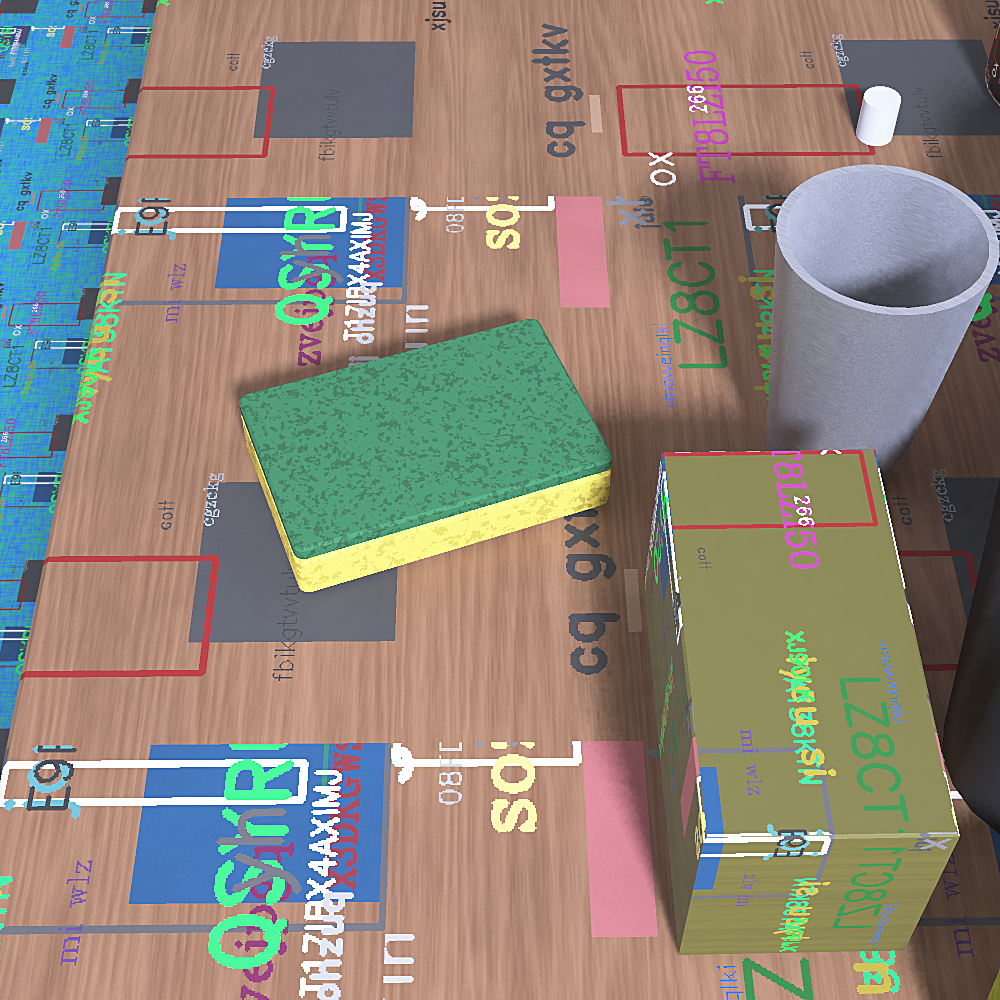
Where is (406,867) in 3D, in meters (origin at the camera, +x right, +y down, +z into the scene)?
(-0.027, 0.106, 0.469)

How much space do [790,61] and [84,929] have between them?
46.7 cm

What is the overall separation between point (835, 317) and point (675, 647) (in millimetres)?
112

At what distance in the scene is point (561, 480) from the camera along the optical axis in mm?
531

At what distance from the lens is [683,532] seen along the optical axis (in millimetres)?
456

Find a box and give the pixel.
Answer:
(790, 707)

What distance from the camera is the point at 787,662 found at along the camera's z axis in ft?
1.409

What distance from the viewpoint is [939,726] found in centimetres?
49.9

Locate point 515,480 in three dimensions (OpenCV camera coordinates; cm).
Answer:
(0.5, -0.6, 52.7)

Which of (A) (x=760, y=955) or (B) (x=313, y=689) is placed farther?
(B) (x=313, y=689)

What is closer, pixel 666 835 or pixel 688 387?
pixel 666 835

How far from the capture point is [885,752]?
413mm

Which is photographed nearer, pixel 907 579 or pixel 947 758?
pixel 947 758

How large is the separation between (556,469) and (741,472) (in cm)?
7.9

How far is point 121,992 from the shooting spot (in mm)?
445

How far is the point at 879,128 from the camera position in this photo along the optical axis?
0.663 metres

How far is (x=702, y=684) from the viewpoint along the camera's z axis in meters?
0.425

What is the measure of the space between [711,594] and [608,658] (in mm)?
78

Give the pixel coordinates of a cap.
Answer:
(878, 116)
